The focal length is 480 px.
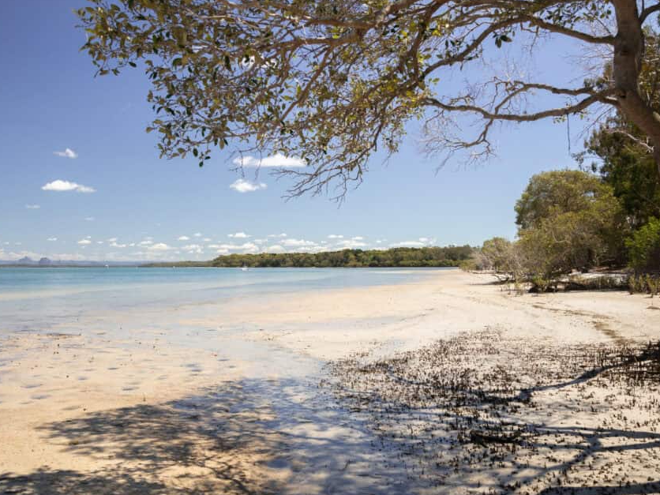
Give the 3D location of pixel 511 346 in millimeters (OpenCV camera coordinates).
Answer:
(4673, 2535, 12567)

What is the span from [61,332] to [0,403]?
10.0 metres

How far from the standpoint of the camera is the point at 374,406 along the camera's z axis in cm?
776

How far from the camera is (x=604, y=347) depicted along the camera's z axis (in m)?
11.5

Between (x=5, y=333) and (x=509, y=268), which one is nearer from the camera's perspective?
(x=5, y=333)

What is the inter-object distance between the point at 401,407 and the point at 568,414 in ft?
7.66

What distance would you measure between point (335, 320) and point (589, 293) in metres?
15.2

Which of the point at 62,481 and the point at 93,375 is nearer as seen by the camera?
the point at 62,481

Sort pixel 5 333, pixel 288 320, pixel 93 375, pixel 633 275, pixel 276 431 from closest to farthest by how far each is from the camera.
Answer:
1. pixel 276 431
2. pixel 93 375
3. pixel 5 333
4. pixel 288 320
5. pixel 633 275

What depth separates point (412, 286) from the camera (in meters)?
46.6

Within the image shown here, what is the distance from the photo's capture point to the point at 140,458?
5757 mm

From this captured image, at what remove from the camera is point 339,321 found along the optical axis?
1987 cm

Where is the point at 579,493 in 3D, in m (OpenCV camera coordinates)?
(2.27, 2.24, 4.51)

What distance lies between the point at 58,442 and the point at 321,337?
9869 mm

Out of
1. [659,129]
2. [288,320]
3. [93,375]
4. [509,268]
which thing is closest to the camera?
[659,129]

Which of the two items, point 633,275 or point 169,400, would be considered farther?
point 633,275

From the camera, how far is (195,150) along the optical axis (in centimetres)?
592

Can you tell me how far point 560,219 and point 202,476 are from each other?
40790 millimetres

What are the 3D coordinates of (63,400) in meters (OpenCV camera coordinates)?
(-4.63, 2.66, 8.30)

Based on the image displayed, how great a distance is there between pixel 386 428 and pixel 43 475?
4.16m

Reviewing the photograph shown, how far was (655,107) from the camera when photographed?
11.3 m

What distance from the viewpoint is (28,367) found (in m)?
11.1

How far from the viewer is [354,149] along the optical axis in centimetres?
742
